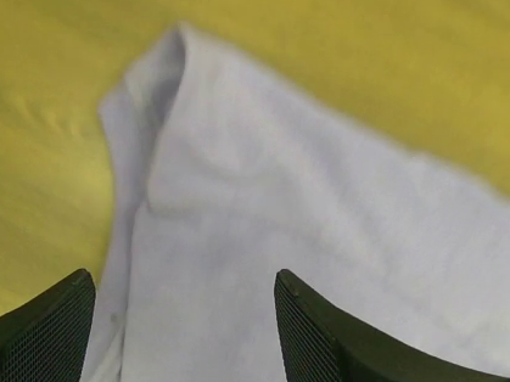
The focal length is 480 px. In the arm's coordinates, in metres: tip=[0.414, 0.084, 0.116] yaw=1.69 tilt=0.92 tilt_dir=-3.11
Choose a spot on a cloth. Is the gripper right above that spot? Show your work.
Cloth: pixel (245, 181)
Where the gripper would land: (169, 266)
Error right in the image ≈ 0.038 m
Error up in the image ≈ 0.043 m
Image right, in the arm's axes = (cos(yaw), sin(yaw)) = (cos(1.69), sin(1.69)) = (-0.119, 0.993)
Image up, in the arm's axes = (-sin(yaw), cos(yaw)) = (-0.993, -0.119)
Move = error right · image right + error up · image up = 0.038 · (-0.119, 0.993) + 0.043 · (-0.993, -0.119) = (-0.047, 0.033) m
Goal = tip + move = (0.414, 0.084) + (-0.047, 0.033) = (0.367, 0.117) m
Distance to move = √((-0.047)² + 0.033²) = 0.057 m
Lined up (within 0.02 m)? 0.057 ≥ 0.02, so no
